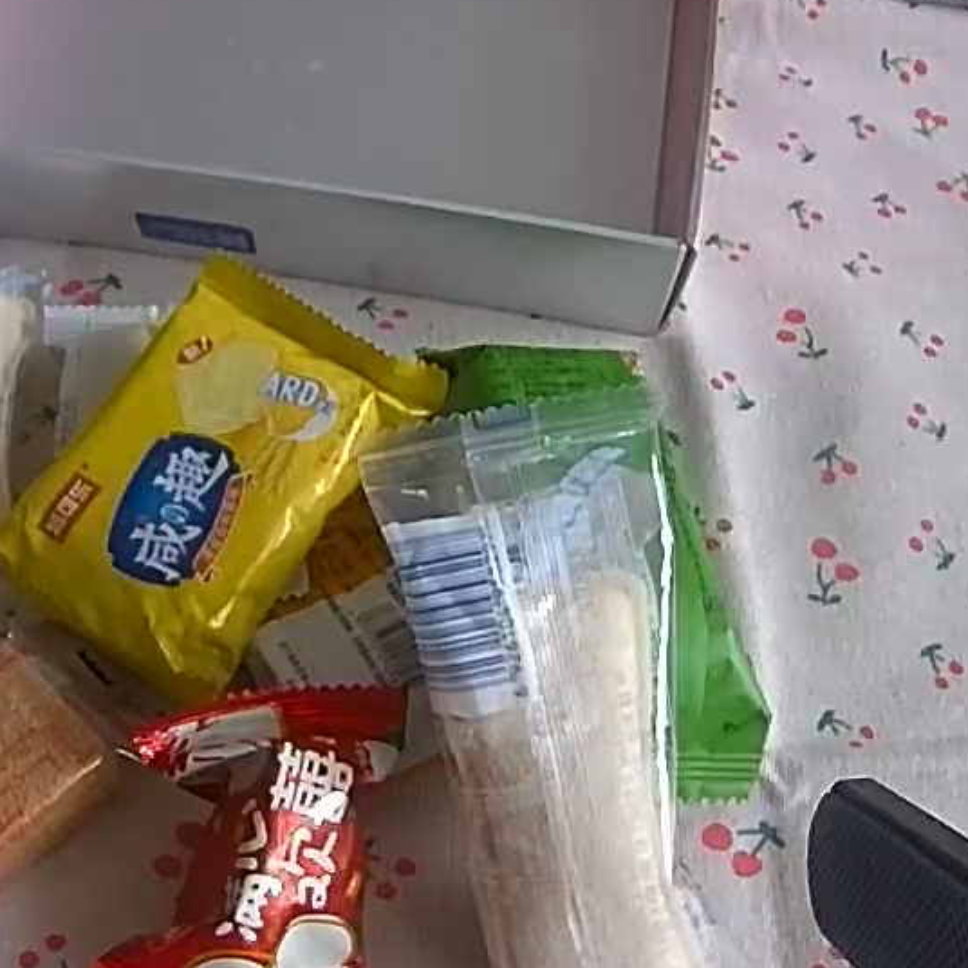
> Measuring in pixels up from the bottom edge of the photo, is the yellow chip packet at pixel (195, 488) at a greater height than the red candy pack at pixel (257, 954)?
yes
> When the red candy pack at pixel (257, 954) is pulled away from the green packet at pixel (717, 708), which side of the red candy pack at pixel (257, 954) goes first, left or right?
left
